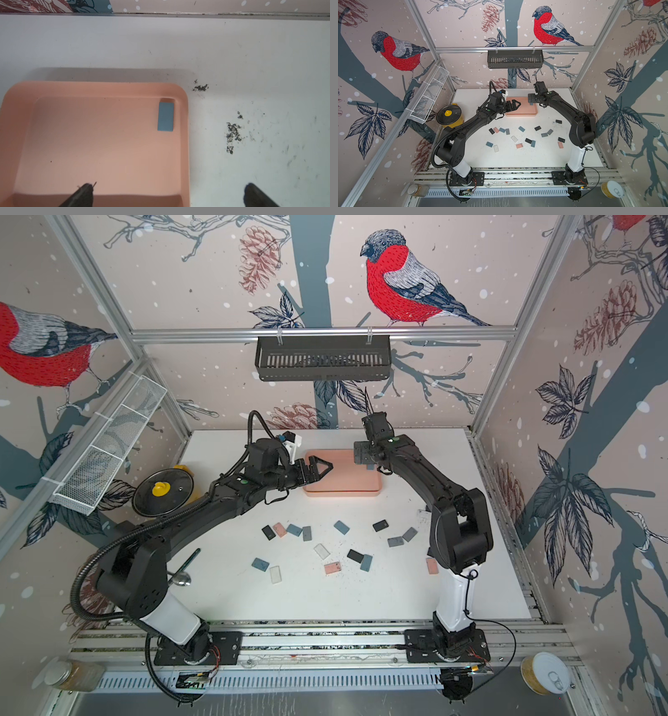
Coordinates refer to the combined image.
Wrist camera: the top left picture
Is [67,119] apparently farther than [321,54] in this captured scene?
No

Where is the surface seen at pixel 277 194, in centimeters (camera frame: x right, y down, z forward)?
(17.3, 13.0, 22.8)

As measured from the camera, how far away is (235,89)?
0.886ft

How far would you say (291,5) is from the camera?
0.32 metres

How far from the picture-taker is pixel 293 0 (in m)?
0.30

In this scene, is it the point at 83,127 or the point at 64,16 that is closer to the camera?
the point at 83,127

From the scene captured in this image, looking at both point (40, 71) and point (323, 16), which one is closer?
point (40, 71)

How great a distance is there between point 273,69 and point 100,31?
0.34 meters

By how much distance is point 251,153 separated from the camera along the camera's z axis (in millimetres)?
243

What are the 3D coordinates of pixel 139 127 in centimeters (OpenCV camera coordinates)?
(-4.1, 3.8, 25.3)

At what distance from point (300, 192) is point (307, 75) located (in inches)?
7.46

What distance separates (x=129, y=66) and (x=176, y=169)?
0.612 ft

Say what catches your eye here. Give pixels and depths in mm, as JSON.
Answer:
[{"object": "small slate-blue rectangular rubber eraser", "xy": [166, 117], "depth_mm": 247}, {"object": "shallow salmon-pink plastic storage box", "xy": [98, 89], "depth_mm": 248}]

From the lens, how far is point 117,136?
24.9 centimetres

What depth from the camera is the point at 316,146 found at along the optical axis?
0.801 feet

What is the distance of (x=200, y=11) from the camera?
12.91 inches

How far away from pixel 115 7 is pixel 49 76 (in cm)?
18.5

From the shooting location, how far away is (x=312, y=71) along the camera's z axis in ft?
0.91
